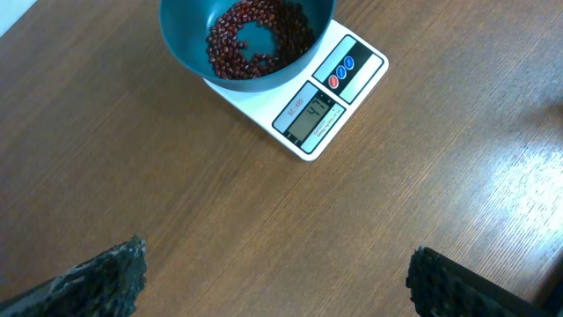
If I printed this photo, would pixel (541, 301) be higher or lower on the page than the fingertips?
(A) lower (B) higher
A
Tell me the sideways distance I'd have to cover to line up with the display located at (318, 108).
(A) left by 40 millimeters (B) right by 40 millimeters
B
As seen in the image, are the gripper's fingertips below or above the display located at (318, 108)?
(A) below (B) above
A
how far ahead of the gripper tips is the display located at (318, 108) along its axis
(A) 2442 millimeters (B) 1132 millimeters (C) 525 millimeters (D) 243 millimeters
D
